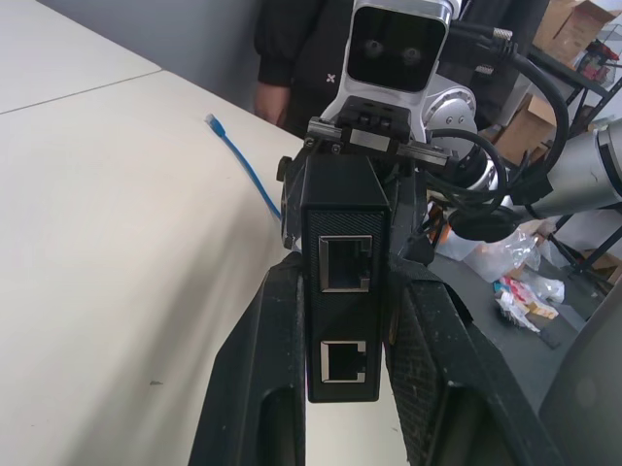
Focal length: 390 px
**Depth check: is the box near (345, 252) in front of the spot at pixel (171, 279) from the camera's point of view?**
Yes

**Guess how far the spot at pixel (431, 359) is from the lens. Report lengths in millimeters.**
62 mm

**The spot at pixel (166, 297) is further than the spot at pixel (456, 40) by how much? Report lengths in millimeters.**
86 mm

